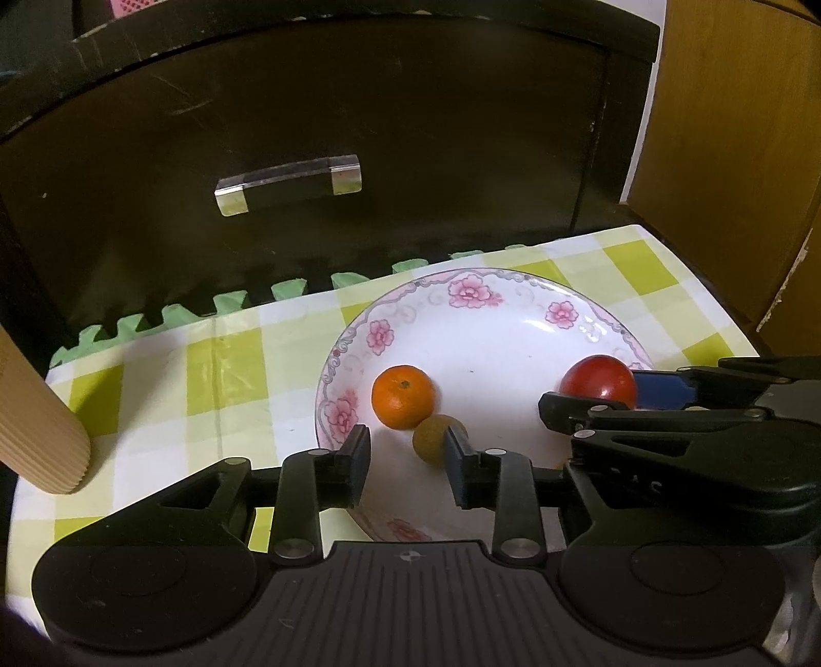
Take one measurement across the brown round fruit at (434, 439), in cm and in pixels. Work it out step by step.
Real size ≈ 2.4 cm
Edges: (421, 459), (450, 417)
Apparent size = √((450 − 421)² + (459 − 417)²) = 51 px
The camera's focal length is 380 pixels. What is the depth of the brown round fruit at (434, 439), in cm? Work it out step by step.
Depth = focal length × real size / apparent size = 380 × 2.4 / 51 = 17.9 cm
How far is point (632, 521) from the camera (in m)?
0.06
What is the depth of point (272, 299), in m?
0.28
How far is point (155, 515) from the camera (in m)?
0.06
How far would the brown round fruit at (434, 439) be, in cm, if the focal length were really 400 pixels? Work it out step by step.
Depth = focal length × real size / apparent size = 400 × 2.4 / 51 = 18.8 cm
